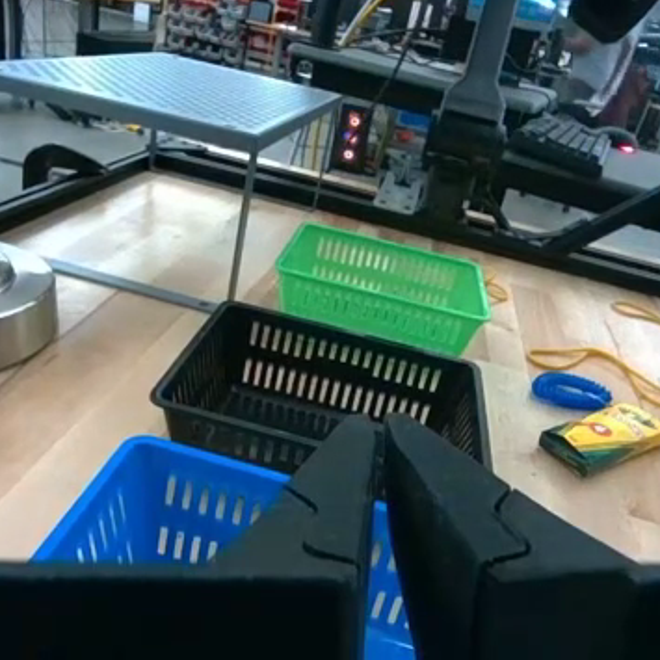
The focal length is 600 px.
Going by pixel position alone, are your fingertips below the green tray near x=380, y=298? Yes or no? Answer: Yes.
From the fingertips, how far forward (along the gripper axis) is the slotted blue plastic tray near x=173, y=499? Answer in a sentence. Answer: The approach depth from the fingertips to the slotted blue plastic tray near x=173, y=499 is about 10.4 cm.
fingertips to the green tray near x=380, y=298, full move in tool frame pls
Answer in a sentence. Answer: The TCP reaches the green tray near x=380, y=298 after a tool-frame translation of 2.6 cm to the right, 6.3 cm down and 29.5 cm forward.
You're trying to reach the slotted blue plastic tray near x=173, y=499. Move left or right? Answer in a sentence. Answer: Horizontally, the slotted blue plastic tray near x=173, y=499 is offset from the gripper to the left.
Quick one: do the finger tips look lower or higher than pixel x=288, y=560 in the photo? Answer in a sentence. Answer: In the photo, the finger tips appear higher than pixel x=288, y=560.
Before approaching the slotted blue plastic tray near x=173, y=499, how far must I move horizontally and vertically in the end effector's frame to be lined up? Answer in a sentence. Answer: In the tool frame, pointing the fingers straight at the slotted blue plastic tray near x=173, y=499 calls for a shift of 7.0 cm to the left and 8.8 cm down.
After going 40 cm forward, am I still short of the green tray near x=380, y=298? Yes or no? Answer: no
